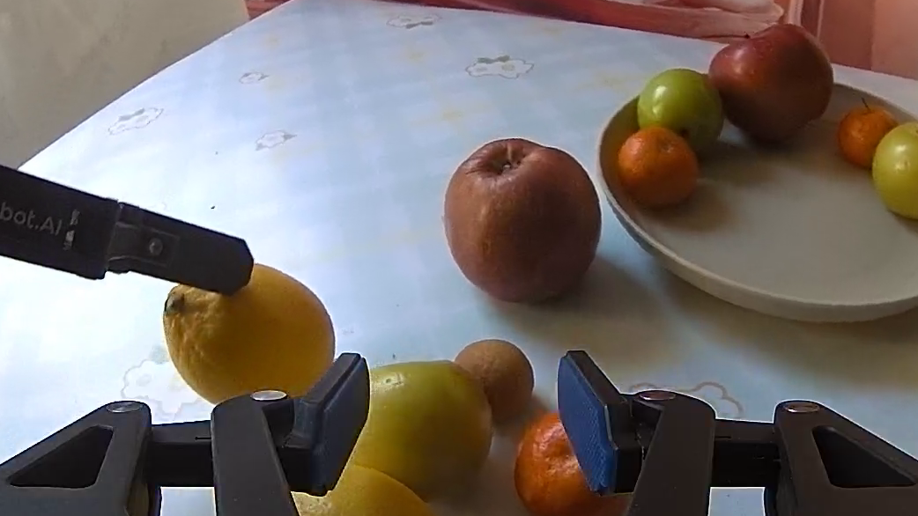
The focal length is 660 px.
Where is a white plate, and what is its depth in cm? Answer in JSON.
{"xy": [789, 233], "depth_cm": 27.6}
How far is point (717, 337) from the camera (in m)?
0.241
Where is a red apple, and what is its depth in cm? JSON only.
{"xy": [520, 205], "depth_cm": 24.1}
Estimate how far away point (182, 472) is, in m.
0.083
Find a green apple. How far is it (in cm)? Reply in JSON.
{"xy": [916, 170], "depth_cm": 25.2}
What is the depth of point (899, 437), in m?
0.188
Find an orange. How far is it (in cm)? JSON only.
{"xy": [657, 165], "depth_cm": 28.7}
